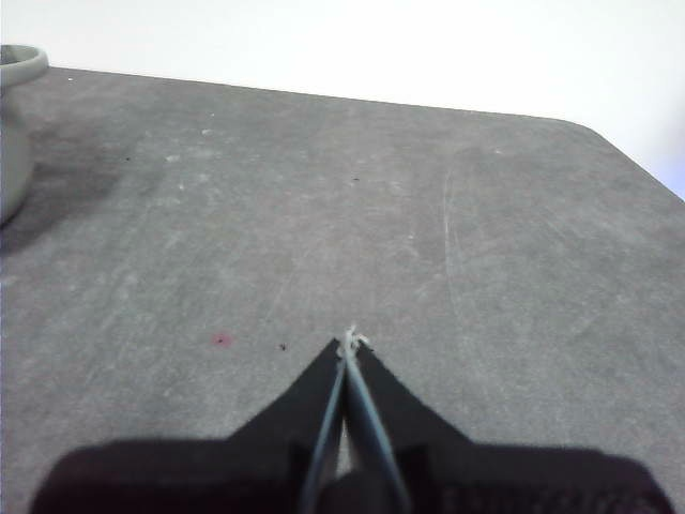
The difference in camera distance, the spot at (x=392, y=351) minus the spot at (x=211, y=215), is -4.1 inches.
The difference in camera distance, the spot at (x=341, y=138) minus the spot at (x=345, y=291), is 9.8 inches.
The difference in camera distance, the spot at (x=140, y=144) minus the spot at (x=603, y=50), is -7.5 inches.
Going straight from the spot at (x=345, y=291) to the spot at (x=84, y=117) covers 15.8 inches.
